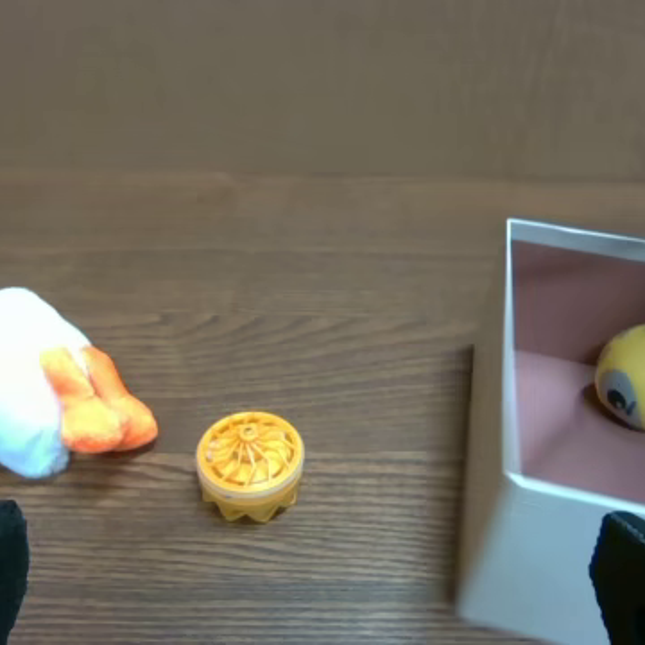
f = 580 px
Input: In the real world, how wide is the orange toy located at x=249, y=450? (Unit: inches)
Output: 1.9 inches
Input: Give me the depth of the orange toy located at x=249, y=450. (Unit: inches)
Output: 10.9 inches
